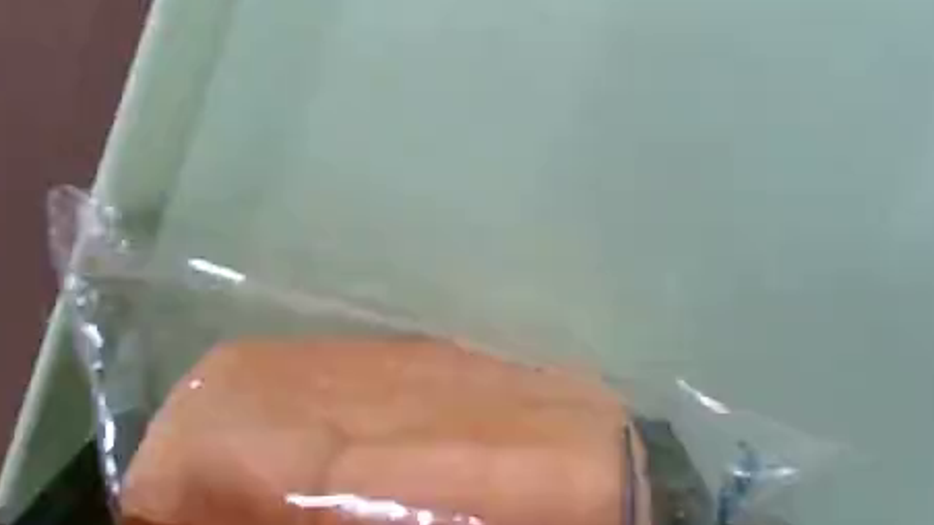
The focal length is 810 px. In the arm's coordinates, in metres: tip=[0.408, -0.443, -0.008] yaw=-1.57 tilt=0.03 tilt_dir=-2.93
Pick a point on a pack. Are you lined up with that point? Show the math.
Pack: pixel (375, 488)
Where the gripper would land: (397, 428)
Error right in the picture ~ 0.001 m
Error up in the picture ~ 0.017 m (measured in the arm's xy plane; from this camera angle, the point appears below the landing spot)
Picture right, in the arm's axes = (cos(yaw), sin(yaw)) = (cos(-1.57), sin(-1.57)) = (0.001, -1.000)
Picture up, in the arm's axes = (-sin(yaw), cos(yaw)) = (1.000, 0.001)
Move = error right * picture right + error up * picture up = 0.001 * (0.001, -1.000) + 0.017 * (1.000, 0.001) = (0.017, -0.001) m
New position = tip + move = (0.408, -0.443) + (0.017, -0.001) = (0.425, -0.444) m
Distance to move = sqrt(0.017**2 + (-0.001)**2) = 0.017 m
Lined up (within 0.02 m)? 0.017 < 0.02, so yes
